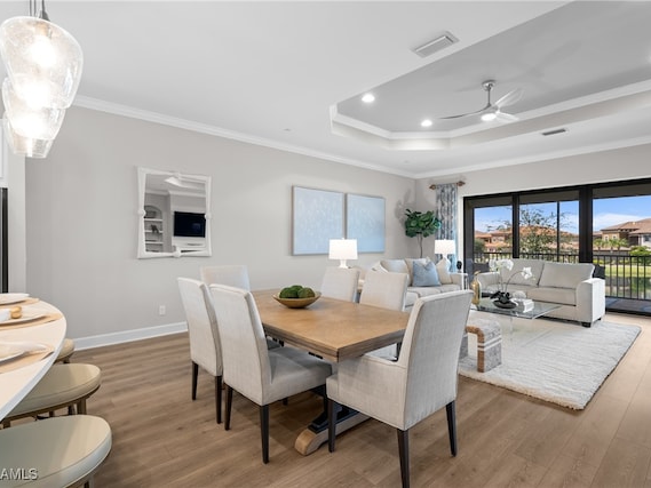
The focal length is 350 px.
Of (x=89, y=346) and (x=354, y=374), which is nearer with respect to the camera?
(x=354, y=374)

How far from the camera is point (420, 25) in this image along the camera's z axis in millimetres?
2493

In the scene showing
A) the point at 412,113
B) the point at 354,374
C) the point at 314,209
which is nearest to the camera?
the point at 354,374

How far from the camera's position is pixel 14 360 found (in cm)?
107

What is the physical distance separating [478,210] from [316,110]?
4.51 meters

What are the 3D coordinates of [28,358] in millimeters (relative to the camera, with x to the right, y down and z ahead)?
(-929, 357, 1092)

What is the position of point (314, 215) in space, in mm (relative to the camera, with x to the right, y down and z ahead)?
(-194, -484, 5910)

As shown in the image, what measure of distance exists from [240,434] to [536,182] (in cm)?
630

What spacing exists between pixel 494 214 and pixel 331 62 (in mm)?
5183

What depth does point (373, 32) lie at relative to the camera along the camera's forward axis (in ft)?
8.54

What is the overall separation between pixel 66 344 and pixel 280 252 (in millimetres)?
3470

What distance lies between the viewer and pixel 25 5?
2361 mm

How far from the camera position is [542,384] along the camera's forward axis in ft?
9.42

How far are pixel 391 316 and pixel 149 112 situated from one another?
374cm

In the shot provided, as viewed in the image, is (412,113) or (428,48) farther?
(412,113)

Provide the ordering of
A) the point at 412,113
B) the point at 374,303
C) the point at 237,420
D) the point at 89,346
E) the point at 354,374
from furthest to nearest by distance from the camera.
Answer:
the point at 412,113 > the point at 89,346 > the point at 374,303 > the point at 237,420 > the point at 354,374

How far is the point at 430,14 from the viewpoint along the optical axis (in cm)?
236

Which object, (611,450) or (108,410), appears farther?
(108,410)

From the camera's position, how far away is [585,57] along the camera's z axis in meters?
3.29

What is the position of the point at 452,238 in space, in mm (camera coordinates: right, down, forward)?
(2607, -119, 7200)

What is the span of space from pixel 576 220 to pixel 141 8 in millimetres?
6656

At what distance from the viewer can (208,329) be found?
91.5 inches

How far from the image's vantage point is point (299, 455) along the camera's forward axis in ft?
6.53
